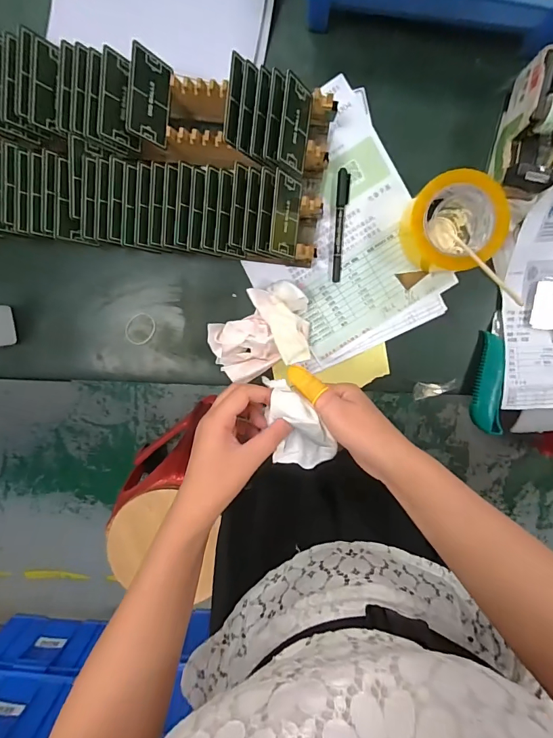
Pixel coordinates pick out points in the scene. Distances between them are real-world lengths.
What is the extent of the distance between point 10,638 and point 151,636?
1.484m

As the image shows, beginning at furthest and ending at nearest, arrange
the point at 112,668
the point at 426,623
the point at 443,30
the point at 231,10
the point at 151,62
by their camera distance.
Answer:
the point at 231,10, the point at 443,30, the point at 151,62, the point at 426,623, the point at 112,668

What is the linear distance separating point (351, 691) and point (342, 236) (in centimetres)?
45.0

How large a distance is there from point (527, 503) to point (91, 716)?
140.8 cm

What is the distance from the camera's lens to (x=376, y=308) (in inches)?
20.18

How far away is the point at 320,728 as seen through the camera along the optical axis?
0.198 m

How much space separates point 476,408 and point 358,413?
0.260 meters

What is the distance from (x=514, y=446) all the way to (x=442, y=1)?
4.072 feet

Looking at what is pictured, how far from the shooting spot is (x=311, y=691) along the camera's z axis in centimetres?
21.4

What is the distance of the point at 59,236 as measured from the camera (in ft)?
1.337

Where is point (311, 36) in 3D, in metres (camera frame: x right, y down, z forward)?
(0.043, -0.407, 0.470)

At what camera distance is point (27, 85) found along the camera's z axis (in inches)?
14.96

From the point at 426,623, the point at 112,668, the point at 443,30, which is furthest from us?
the point at 443,30

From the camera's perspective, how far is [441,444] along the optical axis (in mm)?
1258

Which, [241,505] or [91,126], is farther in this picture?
[241,505]

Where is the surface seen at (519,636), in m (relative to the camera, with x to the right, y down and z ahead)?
(0.182, 0.199, 0.297)

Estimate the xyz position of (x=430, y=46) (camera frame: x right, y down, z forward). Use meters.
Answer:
(0.186, -0.390, 0.464)

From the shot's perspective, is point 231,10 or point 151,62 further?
point 231,10

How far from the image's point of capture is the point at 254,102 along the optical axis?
1.249ft

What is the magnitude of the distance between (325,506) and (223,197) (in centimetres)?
43.3

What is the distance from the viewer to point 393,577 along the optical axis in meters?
0.390

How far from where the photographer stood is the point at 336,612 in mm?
359

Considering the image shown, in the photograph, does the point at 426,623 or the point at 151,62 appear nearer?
the point at 426,623
